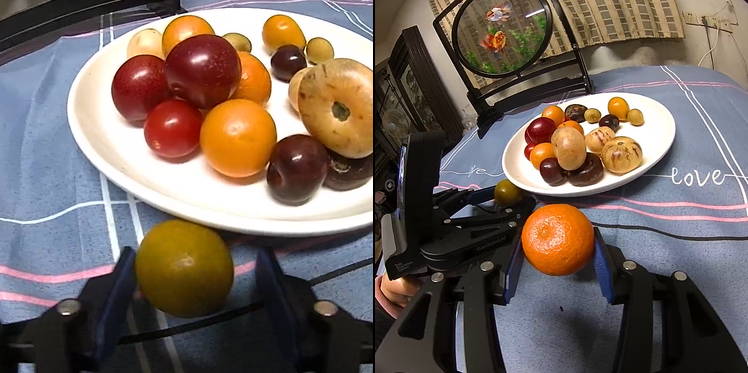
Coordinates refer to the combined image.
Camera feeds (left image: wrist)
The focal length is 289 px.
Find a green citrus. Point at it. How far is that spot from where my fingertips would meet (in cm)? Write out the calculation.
Where the fingertips would meet: pixel (195, 253), depth: about 13.1 cm
Green citrus: pixel (185, 268), depth: about 9.5 cm
Forward = object depth - fingertip depth = 9.5 - 13.1 = -3.6 cm
Right of the fingertips: about -0.3 cm
Down from the fingertips: about -0.4 cm
Total distance = sqrt(forward^2 + right^2 + down^2) = sqrt((-3.6)^2 + (-0.3)^2 + (-0.4)^2) = 3.6 cm
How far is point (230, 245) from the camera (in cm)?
13.2
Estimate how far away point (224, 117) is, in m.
0.128
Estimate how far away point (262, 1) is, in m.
0.329
